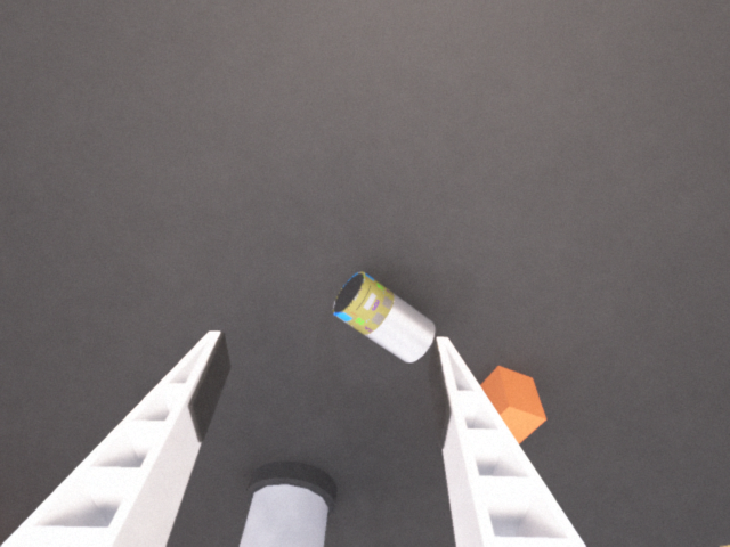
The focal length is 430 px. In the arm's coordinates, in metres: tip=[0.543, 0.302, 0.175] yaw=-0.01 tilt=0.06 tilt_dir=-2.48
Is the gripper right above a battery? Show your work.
Battery: at (383, 317)
Spot straight below the gripper: (358, 188)
Gap right in the picture ≈ 0.020 m
Gap up in the picture ≈ -0.071 m
Picture right, in the arm's axes = (cos(yaw), sin(yaw)) = (cos(-0.01), sin(-0.01)) = (1.000, -0.010)
Picture up, in the arm's axes = (-sin(yaw), cos(yaw)) = (0.010, 1.000)
Move = gap right · picture right + gap up · picture up = 0.020 · (1.000, -0.010) + (-0.071) · (0.010, 1.000) = (0.019, -0.071) m
Goal = tip + move = (0.543, 0.302) + (0.019, -0.071) = (0.562, 0.231) m
Length of the move = √(0.019² + (-0.071)²) = 0.073 m
Lined up (within 0.02 m)? 0.073 ≥ 0.02, so no
